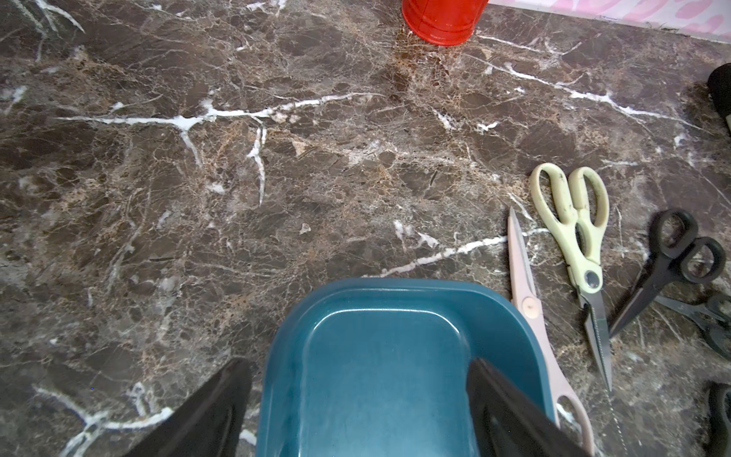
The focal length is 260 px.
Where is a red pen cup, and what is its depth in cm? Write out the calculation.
Position in the image: (442, 21)
Edge pixels: (406, 23), (476, 23)
Size in the image = 476 − 406 = 70 px
Real size ≈ 7.6 cm
Depth = focal length × real size ÷ size in the image = 260 × 7.6 ÷ 70 = 28.2 cm
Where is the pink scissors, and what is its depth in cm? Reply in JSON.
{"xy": [526, 302], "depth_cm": 22.2}
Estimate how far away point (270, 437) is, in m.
0.133
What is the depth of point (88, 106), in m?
0.224
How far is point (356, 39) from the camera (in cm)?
28.2
